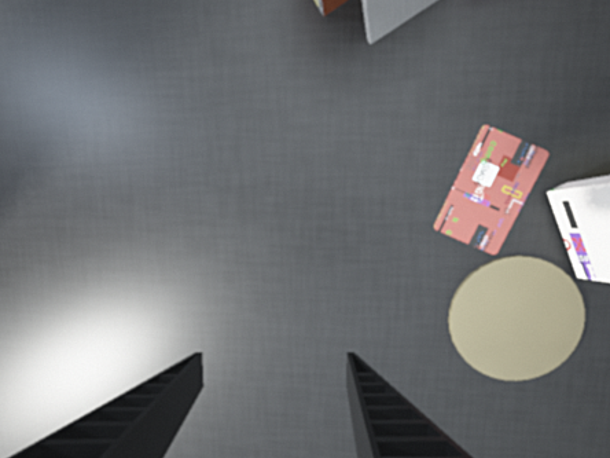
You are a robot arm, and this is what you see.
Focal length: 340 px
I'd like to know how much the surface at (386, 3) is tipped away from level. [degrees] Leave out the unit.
72
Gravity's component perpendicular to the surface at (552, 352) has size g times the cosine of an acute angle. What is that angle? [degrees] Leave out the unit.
0
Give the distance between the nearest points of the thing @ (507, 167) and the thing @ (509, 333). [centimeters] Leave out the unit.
0.4
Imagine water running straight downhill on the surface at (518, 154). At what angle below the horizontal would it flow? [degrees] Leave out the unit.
0
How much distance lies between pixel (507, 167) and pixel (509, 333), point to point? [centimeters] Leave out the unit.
13.1
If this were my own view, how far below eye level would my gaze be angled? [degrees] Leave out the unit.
81
